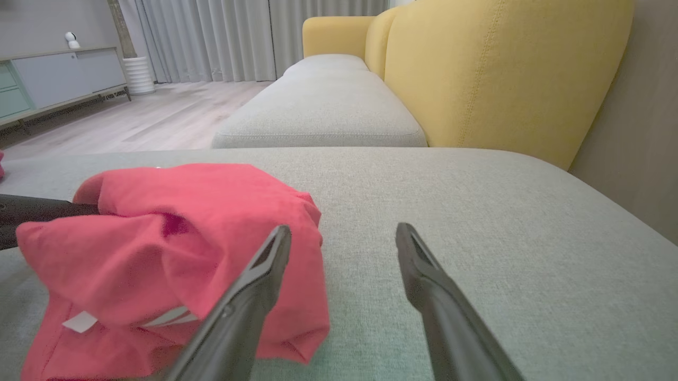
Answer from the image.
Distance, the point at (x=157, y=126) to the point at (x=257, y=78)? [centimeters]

Roughly 203 centimetres.

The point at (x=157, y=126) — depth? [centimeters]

Roughly 185 centimetres.

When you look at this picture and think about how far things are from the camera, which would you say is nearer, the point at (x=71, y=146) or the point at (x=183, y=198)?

The point at (x=183, y=198).

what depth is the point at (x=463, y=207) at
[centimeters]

Roughly 28 centimetres.

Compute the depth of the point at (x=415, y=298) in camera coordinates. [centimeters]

Roughly 8 centimetres.

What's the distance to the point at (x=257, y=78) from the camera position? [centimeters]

Roughly 349 centimetres.

